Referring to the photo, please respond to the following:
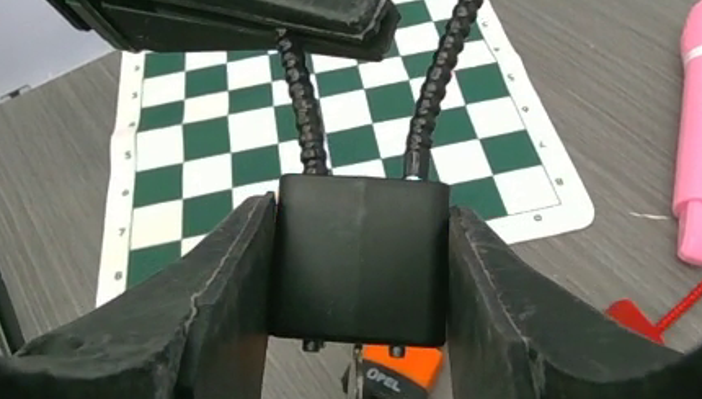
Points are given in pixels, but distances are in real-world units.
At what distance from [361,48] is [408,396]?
10.68 inches

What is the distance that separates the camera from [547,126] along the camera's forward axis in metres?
0.521

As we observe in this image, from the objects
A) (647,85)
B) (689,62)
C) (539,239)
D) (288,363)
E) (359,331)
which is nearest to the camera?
(359,331)

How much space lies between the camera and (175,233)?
501 millimetres

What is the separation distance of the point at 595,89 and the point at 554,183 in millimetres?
105

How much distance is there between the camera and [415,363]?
0.398m

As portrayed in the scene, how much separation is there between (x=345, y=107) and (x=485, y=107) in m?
0.110

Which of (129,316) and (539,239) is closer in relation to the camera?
(129,316)

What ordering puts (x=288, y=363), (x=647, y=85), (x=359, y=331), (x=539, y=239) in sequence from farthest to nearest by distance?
1. (x=647, y=85)
2. (x=539, y=239)
3. (x=288, y=363)
4. (x=359, y=331)

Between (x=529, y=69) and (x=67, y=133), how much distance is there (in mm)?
381

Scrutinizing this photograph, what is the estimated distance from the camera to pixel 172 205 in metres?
0.517

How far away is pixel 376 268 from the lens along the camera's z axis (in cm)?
13.3

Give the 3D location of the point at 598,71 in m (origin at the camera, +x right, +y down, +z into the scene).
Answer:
(0.198, -0.103, 0.552)

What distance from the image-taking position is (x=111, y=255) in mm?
496

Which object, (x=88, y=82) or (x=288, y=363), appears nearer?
(x=288, y=363)

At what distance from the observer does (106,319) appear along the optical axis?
8.7 centimetres

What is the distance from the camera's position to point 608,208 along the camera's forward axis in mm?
469

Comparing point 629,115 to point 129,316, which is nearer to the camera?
point 129,316

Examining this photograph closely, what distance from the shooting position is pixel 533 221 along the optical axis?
469mm

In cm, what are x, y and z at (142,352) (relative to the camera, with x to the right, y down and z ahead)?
(-2.1, 1.5, 7.2)

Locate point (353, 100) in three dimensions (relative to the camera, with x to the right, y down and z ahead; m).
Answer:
(0.002, -0.079, 0.556)

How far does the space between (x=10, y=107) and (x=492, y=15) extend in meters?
0.428
